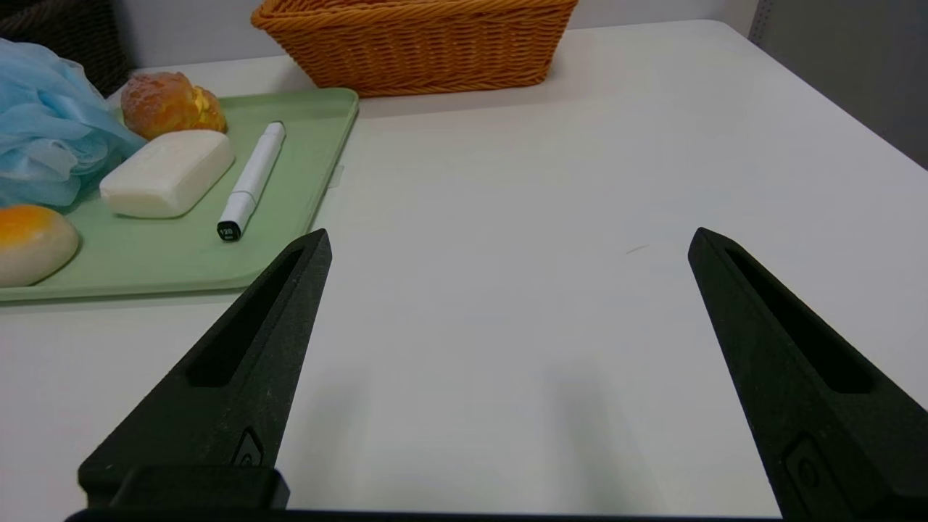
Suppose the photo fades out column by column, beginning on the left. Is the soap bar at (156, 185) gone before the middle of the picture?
Yes.
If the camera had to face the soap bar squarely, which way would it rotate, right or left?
Left.
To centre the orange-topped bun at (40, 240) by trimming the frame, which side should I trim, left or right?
Right.
